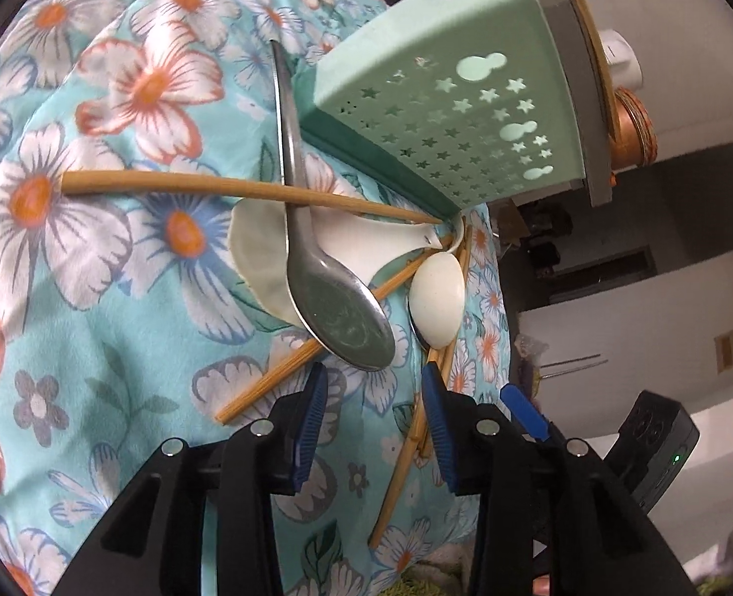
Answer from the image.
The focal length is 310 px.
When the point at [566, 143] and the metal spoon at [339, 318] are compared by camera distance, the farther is the point at [566, 143].
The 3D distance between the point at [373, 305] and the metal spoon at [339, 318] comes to 2.2 centimeters.
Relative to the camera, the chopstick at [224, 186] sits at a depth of 9.9 centimeters.
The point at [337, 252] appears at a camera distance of 14.9 centimeters.
